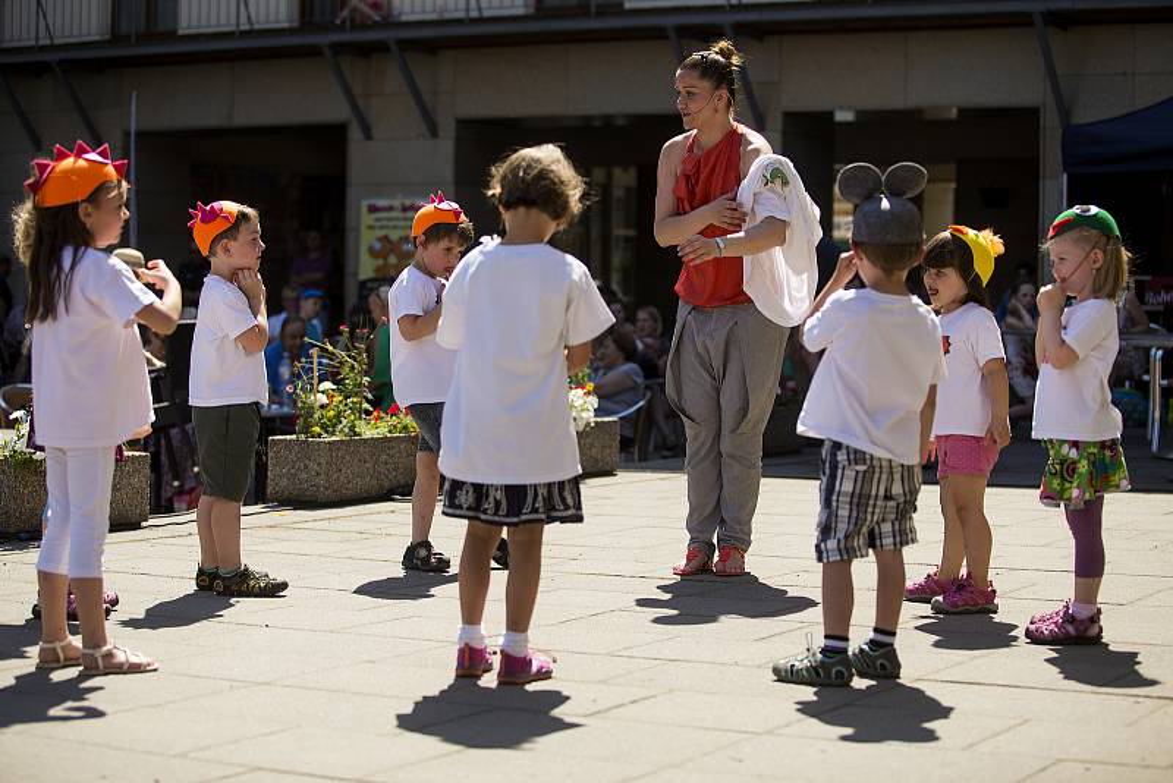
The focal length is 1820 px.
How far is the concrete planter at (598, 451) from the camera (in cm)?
1220.3
